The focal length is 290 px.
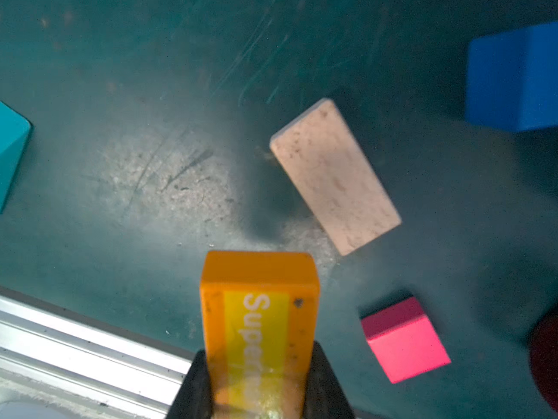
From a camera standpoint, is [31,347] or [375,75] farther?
[31,347]

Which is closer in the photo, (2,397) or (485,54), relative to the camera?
(485,54)

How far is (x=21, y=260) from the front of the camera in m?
0.15

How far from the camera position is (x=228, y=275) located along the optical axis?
7.3cm

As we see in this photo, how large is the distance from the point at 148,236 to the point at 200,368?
0.09m

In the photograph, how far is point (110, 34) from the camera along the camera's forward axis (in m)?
0.12

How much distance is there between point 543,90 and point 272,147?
87mm

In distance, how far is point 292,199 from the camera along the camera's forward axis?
0.14 m

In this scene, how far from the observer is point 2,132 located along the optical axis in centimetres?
12.1

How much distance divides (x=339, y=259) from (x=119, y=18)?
0.14 metres

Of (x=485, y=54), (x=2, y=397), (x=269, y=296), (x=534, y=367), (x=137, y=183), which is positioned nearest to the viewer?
(x=269, y=296)

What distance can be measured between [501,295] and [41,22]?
249 millimetres

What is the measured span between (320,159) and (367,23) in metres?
0.05

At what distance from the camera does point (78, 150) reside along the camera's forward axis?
132 millimetres

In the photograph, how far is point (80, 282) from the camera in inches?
6.26

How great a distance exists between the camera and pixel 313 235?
14.9 cm

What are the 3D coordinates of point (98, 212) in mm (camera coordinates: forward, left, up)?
(144, 96, -2)

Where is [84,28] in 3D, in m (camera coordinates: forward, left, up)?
(0.114, 0.085, 0.074)

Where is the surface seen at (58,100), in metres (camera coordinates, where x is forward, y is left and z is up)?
(0.124, 0.104, 0.048)

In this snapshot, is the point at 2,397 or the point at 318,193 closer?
the point at 318,193

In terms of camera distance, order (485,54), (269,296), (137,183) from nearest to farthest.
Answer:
(269,296), (485,54), (137,183)

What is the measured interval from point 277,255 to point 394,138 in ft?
0.28

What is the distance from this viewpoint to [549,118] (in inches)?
3.99
